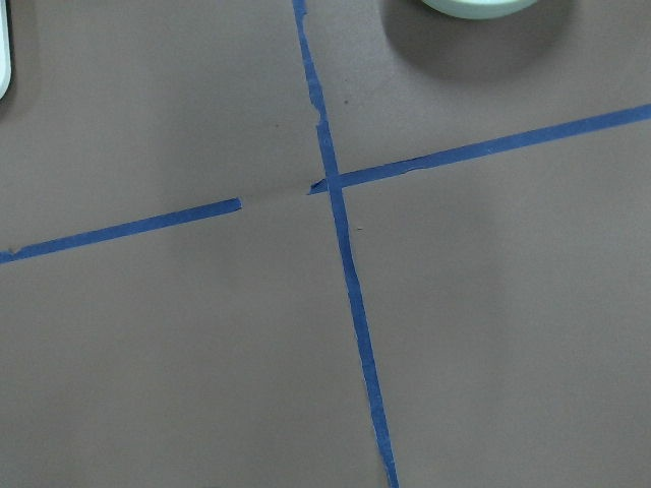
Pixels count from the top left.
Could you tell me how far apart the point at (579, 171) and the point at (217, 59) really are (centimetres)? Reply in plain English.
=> The point at (579, 171) and the point at (217, 59) are 28.0 centimeters apart.
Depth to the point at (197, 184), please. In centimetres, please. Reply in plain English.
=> The camera is separated from the point at (197, 184) by 36.2 centimeters.
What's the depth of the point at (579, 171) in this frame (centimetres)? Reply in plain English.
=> In camera coordinates, the point at (579, 171) has a depth of 32.5 centimeters.
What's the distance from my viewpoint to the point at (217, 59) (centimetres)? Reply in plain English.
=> The range from the camera to the point at (217, 59) is 36.7 centimeters.
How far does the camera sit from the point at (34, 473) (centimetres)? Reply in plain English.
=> The point at (34, 473) has a depth from the camera of 36.3 centimeters.
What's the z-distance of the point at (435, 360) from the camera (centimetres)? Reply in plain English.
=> From the lens, the point at (435, 360) is about 33.0 centimeters away.
